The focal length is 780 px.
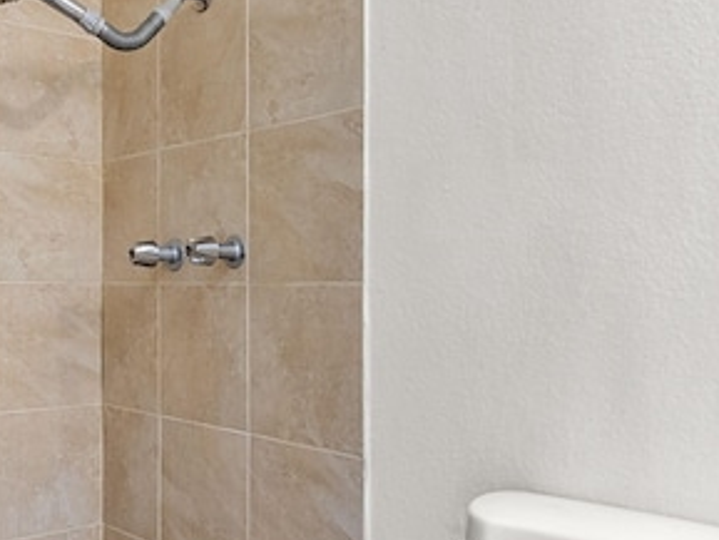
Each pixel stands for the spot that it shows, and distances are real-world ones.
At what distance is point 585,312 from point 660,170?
17 centimetres

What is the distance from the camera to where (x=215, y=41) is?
136 cm

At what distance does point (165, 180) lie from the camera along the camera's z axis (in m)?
1.46

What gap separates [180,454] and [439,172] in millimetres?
726

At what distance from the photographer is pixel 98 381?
62.9 inches

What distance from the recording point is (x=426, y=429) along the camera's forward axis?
3.54 ft

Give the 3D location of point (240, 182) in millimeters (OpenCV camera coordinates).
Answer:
(-207, -149, 1320)

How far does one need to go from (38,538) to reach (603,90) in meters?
1.29

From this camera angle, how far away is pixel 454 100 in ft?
3.47

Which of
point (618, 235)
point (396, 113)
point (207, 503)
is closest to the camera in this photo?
point (618, 235)

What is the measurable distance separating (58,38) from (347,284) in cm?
87

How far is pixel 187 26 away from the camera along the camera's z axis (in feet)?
4.63

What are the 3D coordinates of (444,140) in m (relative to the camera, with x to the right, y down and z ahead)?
(0.10, -0.17, 1.07)

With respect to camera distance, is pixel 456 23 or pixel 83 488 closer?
pixel 456 23

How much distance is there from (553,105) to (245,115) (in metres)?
0.54

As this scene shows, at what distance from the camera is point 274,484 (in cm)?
126

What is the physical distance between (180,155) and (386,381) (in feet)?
1.99

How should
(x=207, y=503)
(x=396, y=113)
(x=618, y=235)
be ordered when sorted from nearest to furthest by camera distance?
(x=618, y=235)
(x=396, y=113)
(x=207, y=503)

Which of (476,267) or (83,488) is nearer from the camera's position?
(476,267)

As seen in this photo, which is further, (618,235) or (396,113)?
(396,113)

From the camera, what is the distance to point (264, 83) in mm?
1279

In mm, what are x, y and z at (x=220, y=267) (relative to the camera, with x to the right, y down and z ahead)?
(-247, -5, 1348)

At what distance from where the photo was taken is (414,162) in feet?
3.59
